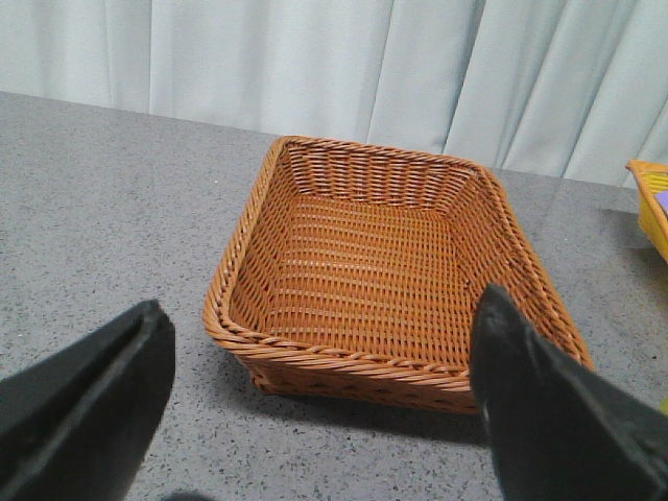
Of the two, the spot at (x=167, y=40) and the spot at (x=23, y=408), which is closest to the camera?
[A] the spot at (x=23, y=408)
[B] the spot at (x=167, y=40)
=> [A] the spot at (x=23, y=408)
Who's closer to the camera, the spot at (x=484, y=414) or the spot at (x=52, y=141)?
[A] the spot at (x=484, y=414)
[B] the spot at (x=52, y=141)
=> [A] the spot at (x=484, y=414)
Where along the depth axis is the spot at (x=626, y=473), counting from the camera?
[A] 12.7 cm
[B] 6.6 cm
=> [B] 6.6 cm
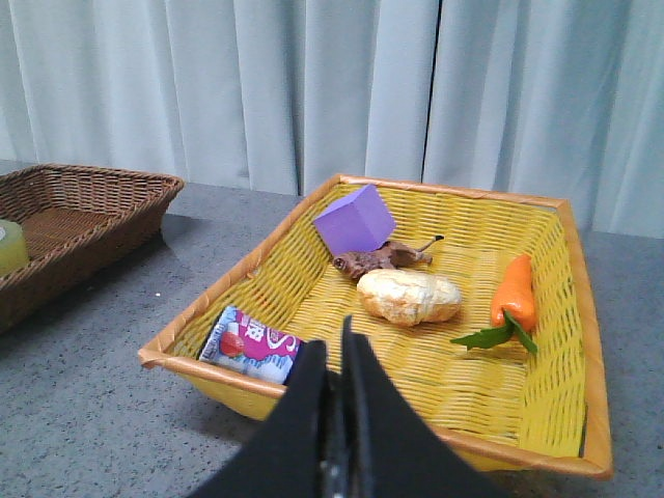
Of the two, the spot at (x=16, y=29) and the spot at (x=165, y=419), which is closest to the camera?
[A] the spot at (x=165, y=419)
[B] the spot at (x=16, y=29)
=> [A] the spot at (x=165, y=419)
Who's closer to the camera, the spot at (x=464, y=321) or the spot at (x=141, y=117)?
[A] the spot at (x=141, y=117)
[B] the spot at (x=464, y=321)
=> [B] the spot at (x=464, y=321)
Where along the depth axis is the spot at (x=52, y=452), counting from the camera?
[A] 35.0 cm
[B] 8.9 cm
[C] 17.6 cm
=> [A] 35.0 cm
